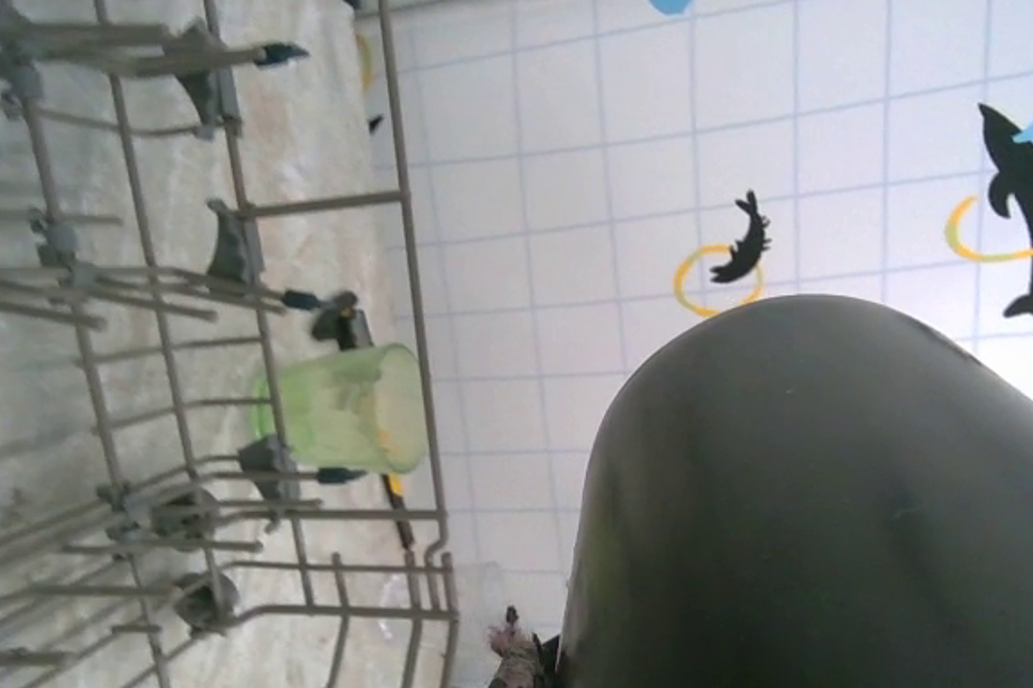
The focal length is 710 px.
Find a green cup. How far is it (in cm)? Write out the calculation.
Location: (352, 404)
Endpoints: (344, 351), (364, 468)
Size in the image = √((364 − 344)² + (468 − 351)²) = 119 px
True size ≈ 7.2 cm
Depth = focal length × true size / size in the image = 710 × 7.2 / 119 = 43.0 cm
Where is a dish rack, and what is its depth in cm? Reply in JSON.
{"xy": [139, 517], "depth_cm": 30.8}
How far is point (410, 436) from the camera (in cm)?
46.2
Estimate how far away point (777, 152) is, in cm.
62.3
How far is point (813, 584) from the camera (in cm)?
6.6
